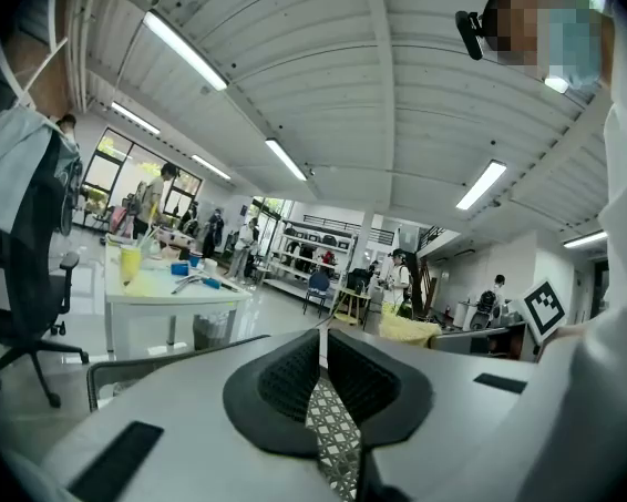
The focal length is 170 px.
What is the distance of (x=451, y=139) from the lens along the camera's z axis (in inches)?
55.75

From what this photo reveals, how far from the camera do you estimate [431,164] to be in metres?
1.999

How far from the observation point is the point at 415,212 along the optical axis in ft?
11.475

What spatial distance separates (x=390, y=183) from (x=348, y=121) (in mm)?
1319

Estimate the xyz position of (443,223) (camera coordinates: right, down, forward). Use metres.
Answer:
(3.028, -0.637, 3.242)

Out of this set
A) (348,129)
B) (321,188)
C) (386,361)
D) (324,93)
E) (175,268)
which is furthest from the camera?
(321,188)

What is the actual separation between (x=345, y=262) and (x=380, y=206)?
1.655 m

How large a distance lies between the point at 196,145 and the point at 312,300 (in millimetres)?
4365

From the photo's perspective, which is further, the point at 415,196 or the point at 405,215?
the point at 405,215

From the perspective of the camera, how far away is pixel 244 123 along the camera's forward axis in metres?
2.308

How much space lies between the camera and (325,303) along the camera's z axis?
11.594ft

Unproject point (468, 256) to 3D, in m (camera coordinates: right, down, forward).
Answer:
(4.778, 0.203, 4.021)

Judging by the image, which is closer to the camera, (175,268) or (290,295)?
(175,268)

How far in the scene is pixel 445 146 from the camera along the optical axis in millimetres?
1571

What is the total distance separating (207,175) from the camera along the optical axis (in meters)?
4.222

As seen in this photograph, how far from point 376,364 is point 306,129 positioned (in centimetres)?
289.2

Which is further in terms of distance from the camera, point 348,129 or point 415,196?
point 415,196

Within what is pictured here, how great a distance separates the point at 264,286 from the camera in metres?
4.044

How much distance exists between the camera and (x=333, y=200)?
170.88 inches

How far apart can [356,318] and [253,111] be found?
3562 mm

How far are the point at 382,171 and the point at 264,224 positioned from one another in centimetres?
340.6

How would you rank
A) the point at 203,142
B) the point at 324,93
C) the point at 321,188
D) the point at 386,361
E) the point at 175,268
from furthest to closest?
the point at 321,188 → the point at 203,142 → the point at 324,93 → the point at 175,268 → the point at 386,361

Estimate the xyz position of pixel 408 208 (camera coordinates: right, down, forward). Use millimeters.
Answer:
(2253, -1003, 3567)
